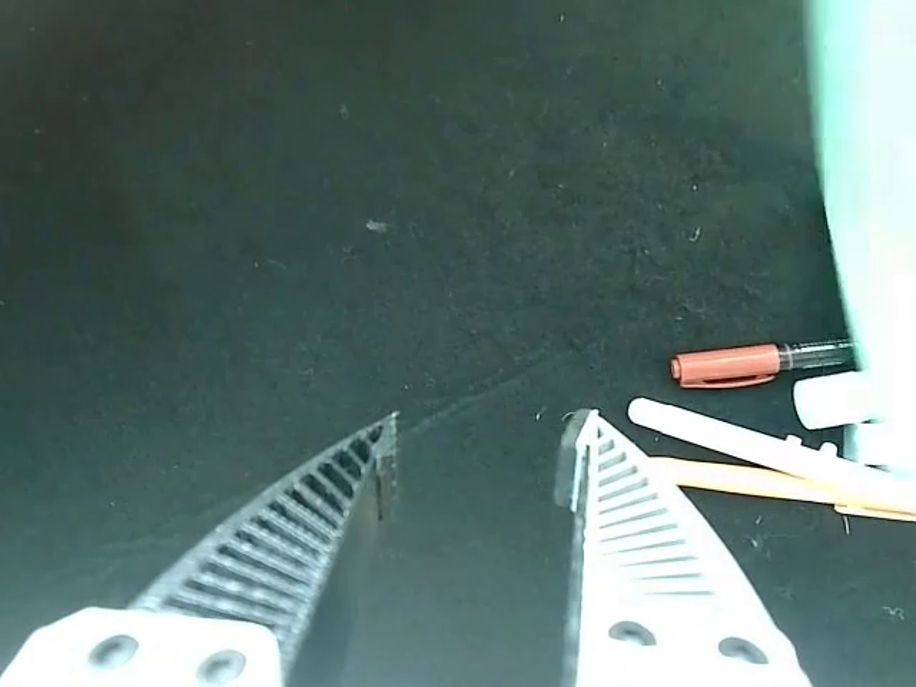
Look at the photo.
[request] I'm curious how wide the brown marker is. In cm, please. Digits only.
[reply] 1.7
